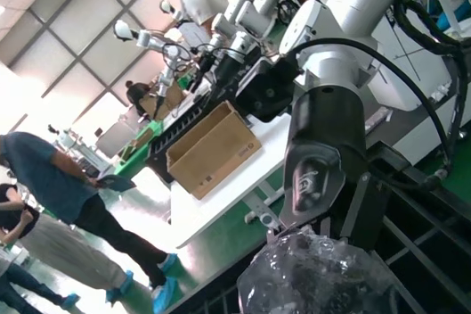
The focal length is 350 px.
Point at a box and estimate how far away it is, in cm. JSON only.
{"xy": [216, 146], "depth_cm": 117.5}
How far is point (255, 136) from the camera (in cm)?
119.5
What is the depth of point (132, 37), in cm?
270.1
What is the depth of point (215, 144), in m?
1.172
